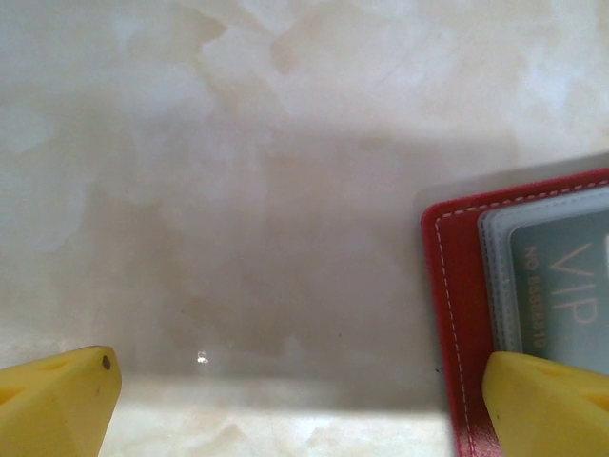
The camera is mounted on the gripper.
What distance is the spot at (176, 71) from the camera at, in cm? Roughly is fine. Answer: 9 cm
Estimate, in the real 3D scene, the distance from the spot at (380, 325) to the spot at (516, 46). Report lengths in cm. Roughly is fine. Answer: 8 cm
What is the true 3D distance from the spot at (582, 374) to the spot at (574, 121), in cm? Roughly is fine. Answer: 6 cm
